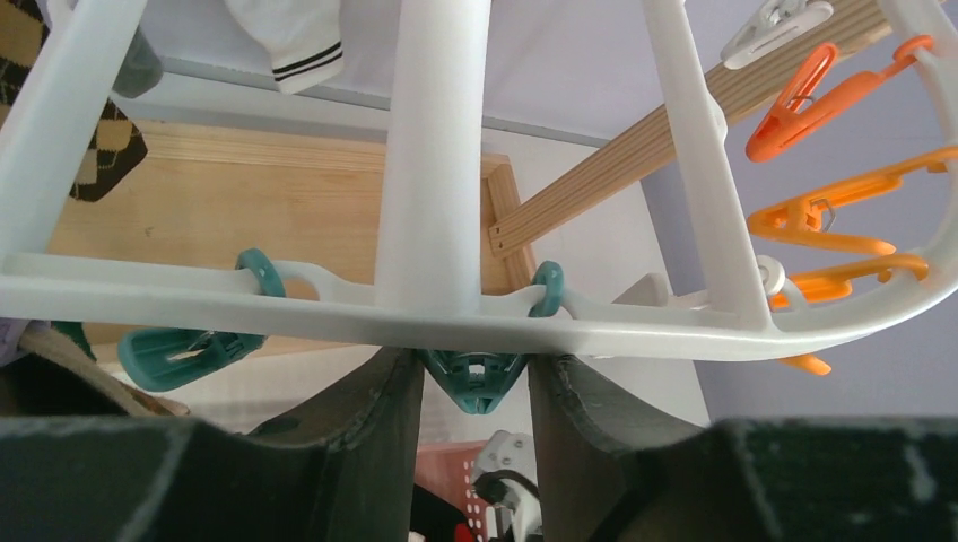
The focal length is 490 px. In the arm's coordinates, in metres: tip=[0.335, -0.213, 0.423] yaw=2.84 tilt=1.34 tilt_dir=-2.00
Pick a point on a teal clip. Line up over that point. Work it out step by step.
Teal clip: pixel (171, 356)
Spot straight below the gripper: (476, 330)
Error right in the image ≈ -0.078 m
Error up in the image ≈ -0.017 m
Image right, in the arm's axes = (cos(yaw), sin(yaw)) = (cos(2.84), sin(2.84)) = (-0.955, 0.297)
Image up, in the arm's axes = (-sin(yaw), cos(yaw)) = (-0.297, -0.955)
Move = error right × image right + error up × image up = -0.078 × (-0.955, 0.297) + (-0.017) × (-0.297, -0.955) = (0.080, -0.007) m
New position = tip + move = (0.335, -0.213) + (0.080, -0.007) = (0.415, -0.220) m
Distance to move = √(0.080² + (-0.007)²) = 0.080 m
Lined up to begin with (within 0.02 m)? 0.080 ≥ 0.02, so no
